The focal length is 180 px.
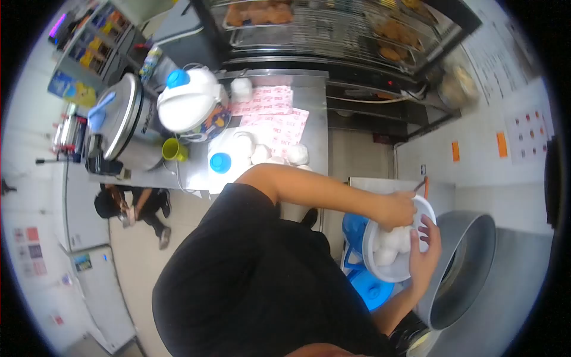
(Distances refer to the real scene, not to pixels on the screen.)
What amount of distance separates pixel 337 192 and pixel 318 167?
40.4 cm

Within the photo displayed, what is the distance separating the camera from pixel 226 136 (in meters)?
0.732

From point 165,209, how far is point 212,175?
1.352 m

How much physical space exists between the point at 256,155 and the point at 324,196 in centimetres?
42.1

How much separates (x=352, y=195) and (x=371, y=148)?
148.1 cm

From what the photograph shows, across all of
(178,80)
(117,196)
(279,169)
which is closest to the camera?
(279,169)

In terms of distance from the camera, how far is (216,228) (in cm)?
21.4

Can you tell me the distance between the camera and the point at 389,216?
323 millimetres

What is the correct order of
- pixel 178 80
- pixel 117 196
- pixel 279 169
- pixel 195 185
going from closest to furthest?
pixel 279 169, pixel 178 80, pixel 195 185, pixel 117 196

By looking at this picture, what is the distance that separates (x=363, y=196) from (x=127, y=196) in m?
1.880

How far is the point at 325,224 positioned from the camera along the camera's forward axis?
4.798 feet

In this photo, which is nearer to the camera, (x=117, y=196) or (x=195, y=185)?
(x=195, y=185)

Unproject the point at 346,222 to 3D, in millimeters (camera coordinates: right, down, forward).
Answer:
(268, 162, 683)

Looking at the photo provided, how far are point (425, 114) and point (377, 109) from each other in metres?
0.459

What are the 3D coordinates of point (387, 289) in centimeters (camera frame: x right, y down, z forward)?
(48.3, 47.9, 60.7)

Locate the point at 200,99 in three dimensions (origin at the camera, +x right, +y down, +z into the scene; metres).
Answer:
(-0.261, -0.270, 0.518)

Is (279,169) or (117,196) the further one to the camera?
(117,196)

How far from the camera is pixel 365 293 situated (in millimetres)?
614

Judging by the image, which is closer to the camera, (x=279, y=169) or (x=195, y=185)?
(x=279, y=169)

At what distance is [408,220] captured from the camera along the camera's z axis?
1.114ft

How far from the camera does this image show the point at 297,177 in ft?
1.063

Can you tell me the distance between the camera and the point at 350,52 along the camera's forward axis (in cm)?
61.5

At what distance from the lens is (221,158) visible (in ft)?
2.281
